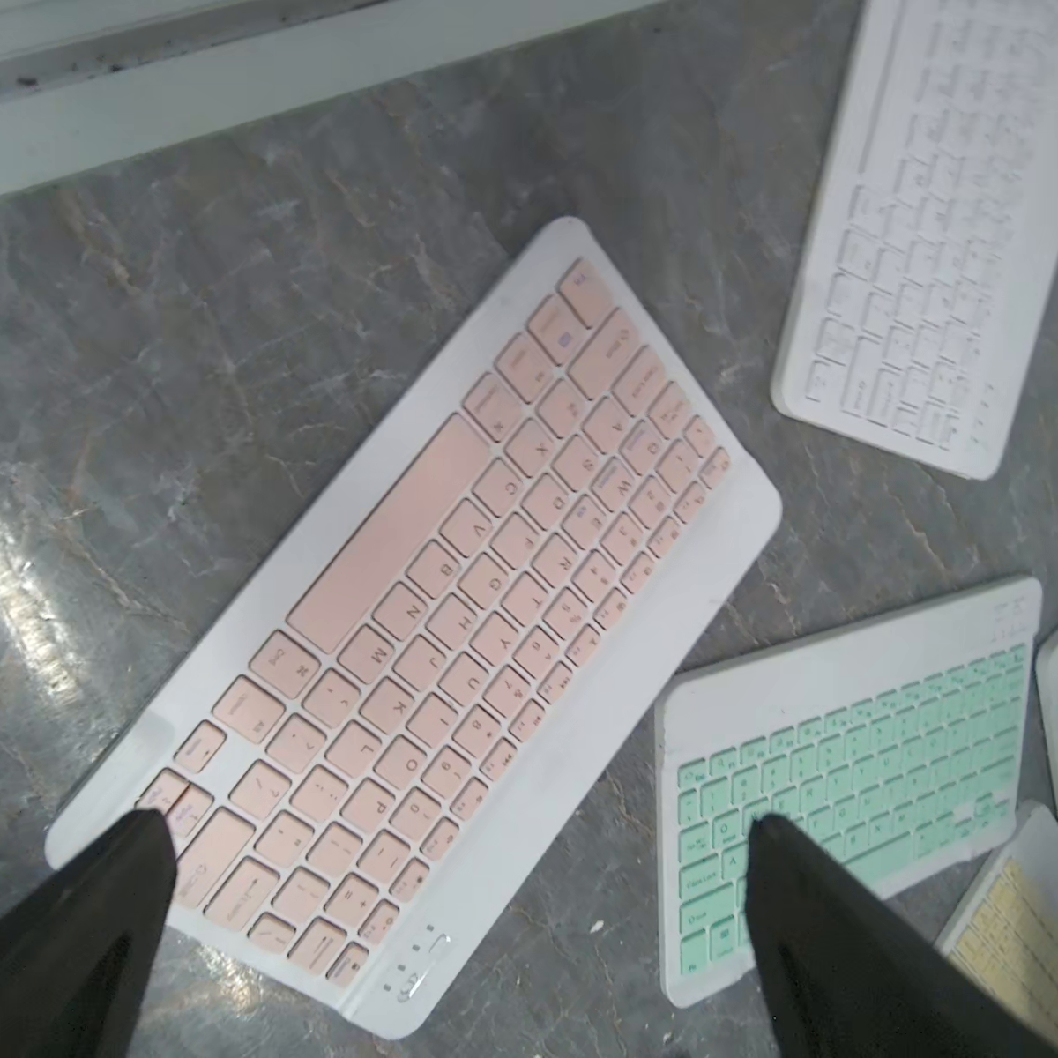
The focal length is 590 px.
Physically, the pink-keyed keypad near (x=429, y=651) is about 0.231 m in length.
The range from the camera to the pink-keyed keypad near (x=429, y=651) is 0.199 m.
